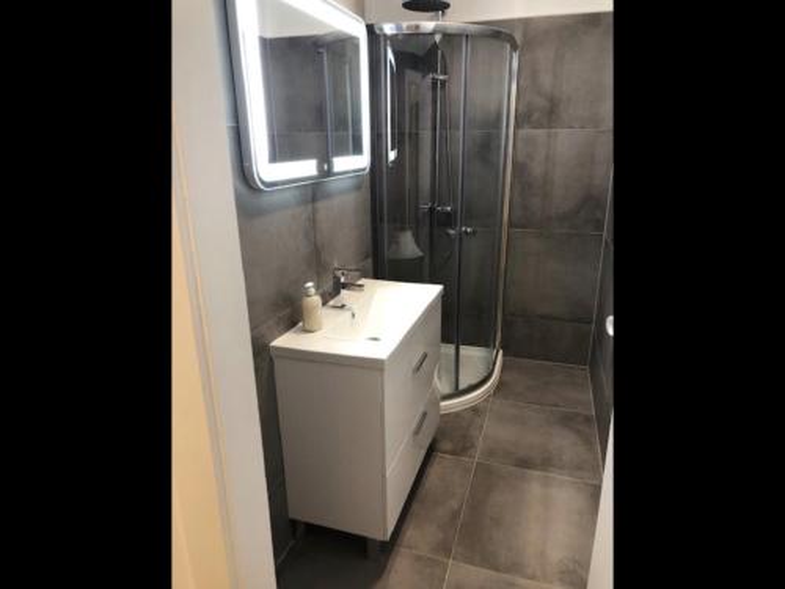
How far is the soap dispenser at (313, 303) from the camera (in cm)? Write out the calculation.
Edges: (311, 281), (311, 332)
Actual size ≈ 16.9 cm
Apparent size = 332 - 281 = 51 px
Focal length ≈ 460 px
Distance = focal length × actual size / apparent size = 460 × 16.9 / 51 = 152.4 cm
